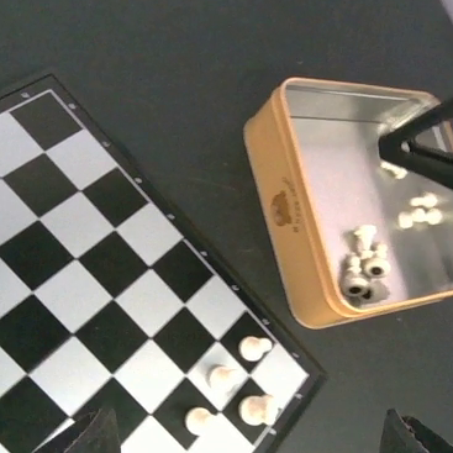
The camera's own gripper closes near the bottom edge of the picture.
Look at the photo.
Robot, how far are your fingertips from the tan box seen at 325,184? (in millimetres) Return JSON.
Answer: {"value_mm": 346}
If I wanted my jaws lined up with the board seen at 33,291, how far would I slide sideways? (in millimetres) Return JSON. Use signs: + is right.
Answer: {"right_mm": -123}
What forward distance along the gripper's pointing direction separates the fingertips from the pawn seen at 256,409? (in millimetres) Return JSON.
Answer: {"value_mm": 160}
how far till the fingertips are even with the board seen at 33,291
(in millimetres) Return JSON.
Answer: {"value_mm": 165}
